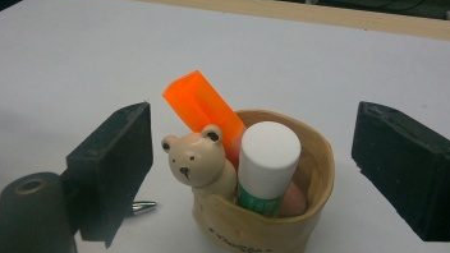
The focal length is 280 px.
If you rotated this photo by 180 degrees, would the orange highlighter near (202, 105) be the higher of the two, compared with the white-capped glue stick near (266, 162)? Format: JSON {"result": "no"}
With a dark bar growing down from the image's top, would the orange highlighter near (202, 105) stay uncovered longer than the white-capped glue stick near (266, 162)? Format: JSON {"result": "no"}
